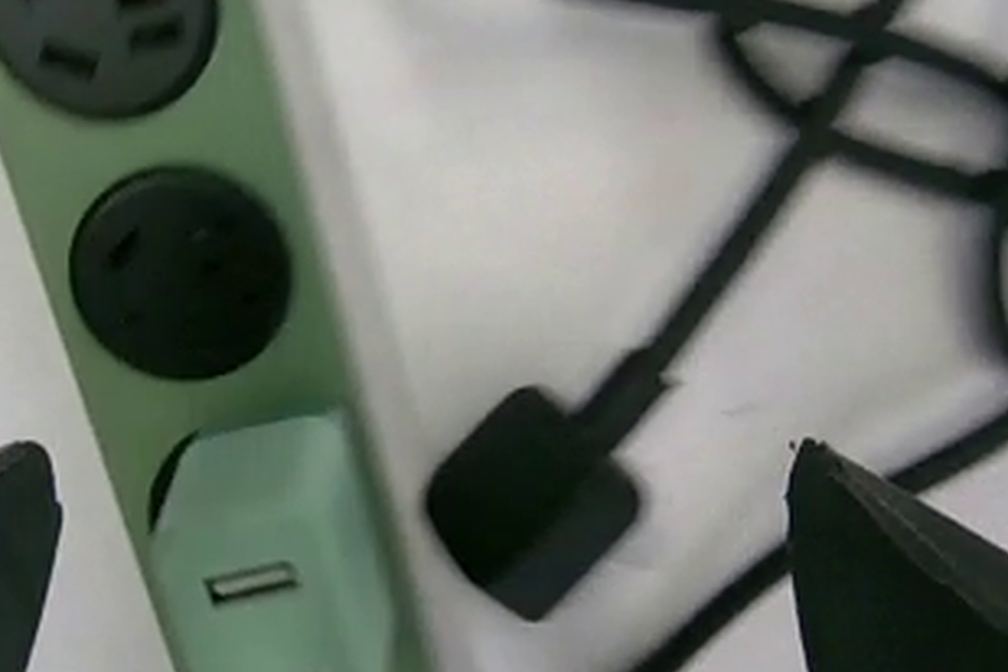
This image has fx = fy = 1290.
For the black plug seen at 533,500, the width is 4.0 cm.
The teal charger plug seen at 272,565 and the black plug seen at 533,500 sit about 6.6 cm from each other.
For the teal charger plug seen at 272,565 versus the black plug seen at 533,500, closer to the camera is the teal charger plug.
